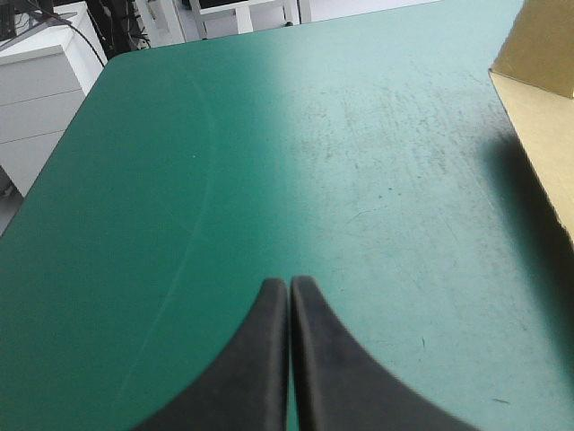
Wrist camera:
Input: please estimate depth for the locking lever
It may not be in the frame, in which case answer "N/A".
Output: N/A
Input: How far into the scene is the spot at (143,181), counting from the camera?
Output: Somewhere near 462 millimeters.
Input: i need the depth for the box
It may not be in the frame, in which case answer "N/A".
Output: 386 millimeters.
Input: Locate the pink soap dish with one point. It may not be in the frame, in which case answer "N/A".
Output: N/A
